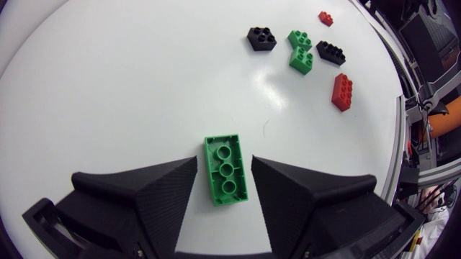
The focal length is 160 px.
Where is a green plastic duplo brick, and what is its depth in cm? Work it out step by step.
Position in the image: (223, 153)
Endpoints: (208, 172), (242, 166)
Span in the image = √((242 - 208)² + (172 - 166)²) = 35 px
Physical span ≈ 3.2 cm
Distance from the camera = focal length × physical span / span in the image = 160 × 3.2 / 35 = 14.6 cm
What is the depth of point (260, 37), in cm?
20.1
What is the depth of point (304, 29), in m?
0.272
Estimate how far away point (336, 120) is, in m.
0.215
